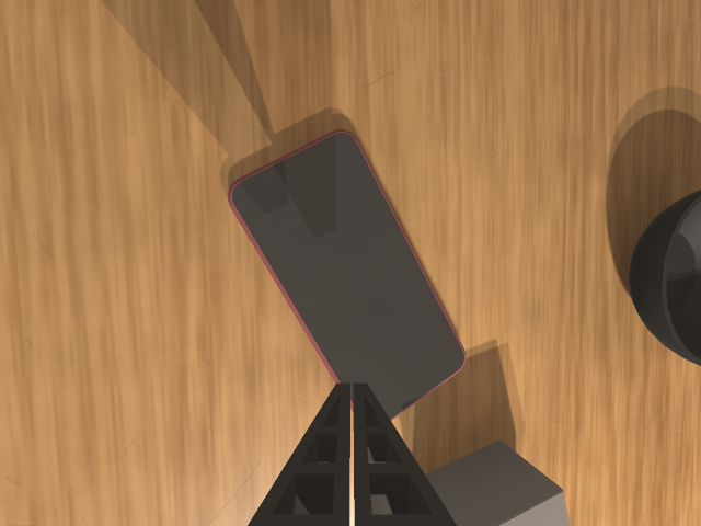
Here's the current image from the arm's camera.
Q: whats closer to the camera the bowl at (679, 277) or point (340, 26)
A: Point (340, 26), by the look of it.
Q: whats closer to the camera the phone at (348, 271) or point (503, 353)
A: The phone at (348, 271), by the look of it.
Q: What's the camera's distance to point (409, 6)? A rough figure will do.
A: About 19 cm from the camera.
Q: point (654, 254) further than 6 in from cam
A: yes
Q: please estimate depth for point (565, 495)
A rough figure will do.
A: It's about 23 cm away.
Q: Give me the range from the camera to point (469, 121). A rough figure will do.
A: Around 20 cm.
